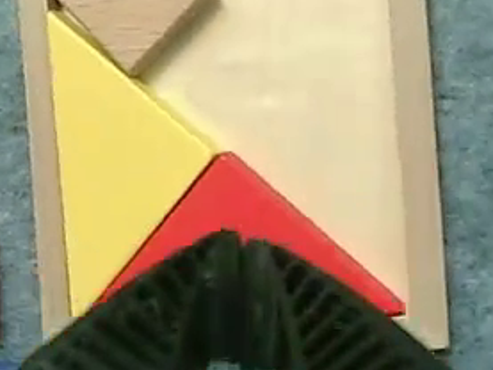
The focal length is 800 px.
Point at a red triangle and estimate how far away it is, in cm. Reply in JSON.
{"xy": [228, 200], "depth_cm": 23.1}
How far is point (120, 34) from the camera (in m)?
0.24
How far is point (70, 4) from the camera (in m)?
0.24
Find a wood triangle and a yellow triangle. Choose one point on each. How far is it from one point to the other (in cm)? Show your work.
Wood triangle: pixel (132, 27), depth ~ 23.5 cm
Yellow triangle: pixel (129, 160), depth ~ 23.6 cm
Gap across the image ~ 3.9 cm
Depth gap = 23.6 - 23.5 = 0.1 cm
Distance = sqrt(gap across the image**2 + depth gap**2) = sqrt(3.9**2 + 0.1**2) = 3.9 cm
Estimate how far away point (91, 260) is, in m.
0.24
